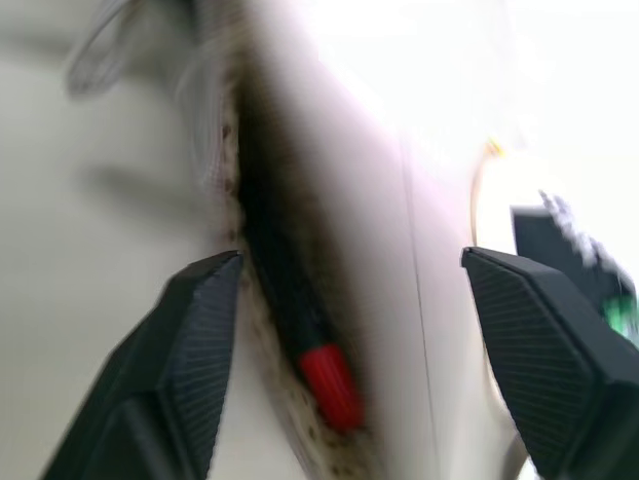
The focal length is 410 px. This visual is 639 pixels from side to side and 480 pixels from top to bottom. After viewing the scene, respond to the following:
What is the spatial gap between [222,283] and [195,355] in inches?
0.83

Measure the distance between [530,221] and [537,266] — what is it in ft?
1.087

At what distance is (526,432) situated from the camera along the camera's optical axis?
0.240 ft

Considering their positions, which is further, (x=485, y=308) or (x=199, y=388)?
(x=485, y=308)

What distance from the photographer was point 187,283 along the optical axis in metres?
0.076

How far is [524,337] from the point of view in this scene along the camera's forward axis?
0.073 m

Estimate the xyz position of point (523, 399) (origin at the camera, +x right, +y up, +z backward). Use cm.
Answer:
(3.7, -2.9, -7.4)

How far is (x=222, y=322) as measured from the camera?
0.269 ft

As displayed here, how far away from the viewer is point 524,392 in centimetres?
7.3

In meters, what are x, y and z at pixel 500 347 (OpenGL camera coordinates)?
(0.037, -0.022, -0.083)

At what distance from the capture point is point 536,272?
0.076 meters

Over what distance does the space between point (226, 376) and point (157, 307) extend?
0.071ft

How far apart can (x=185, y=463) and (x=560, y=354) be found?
6.1 cm

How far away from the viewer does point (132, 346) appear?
0.063 metres

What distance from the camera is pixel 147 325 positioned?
0.066 m
